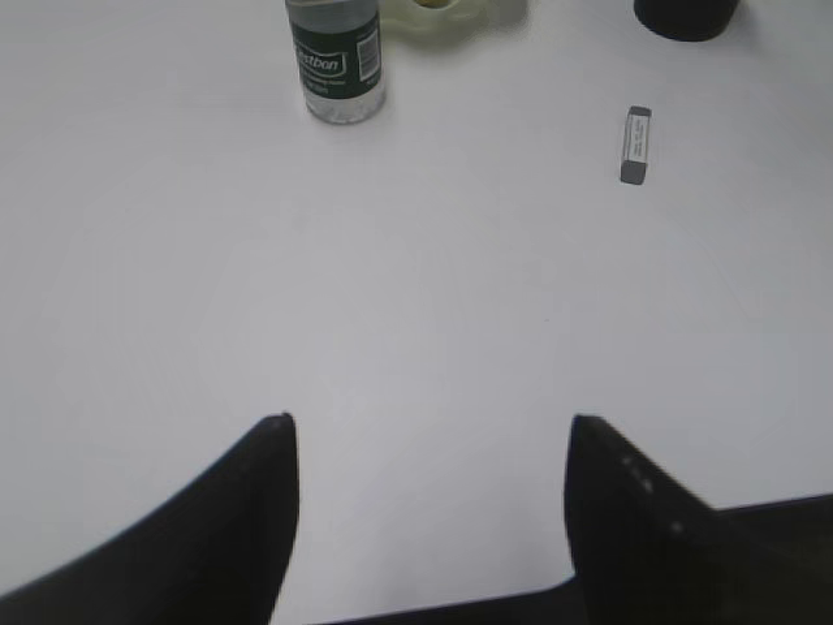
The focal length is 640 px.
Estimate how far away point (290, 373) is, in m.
0.360
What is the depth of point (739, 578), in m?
0.069
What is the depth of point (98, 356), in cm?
36.5
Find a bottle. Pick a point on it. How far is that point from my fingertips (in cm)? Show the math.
Where the fingertips would meet: pixel (431, 479), depth: about 12.0 cm
Bottle: pixel (333, 31), depth: about 39.7 cm
Ahead = object depth - fingertip depth = 39.7 - 12.0 = 27.7 cm
Right of the fingertips: about -5.4 cm
Down from the fingertips: about -19.5 cm
Straight-line distance = sqrt(ahead^2 + right^2 + down^2) = sqrt(27.7^2 + (-5.4)^2 + (-19.5)^2) = 34.3 cm
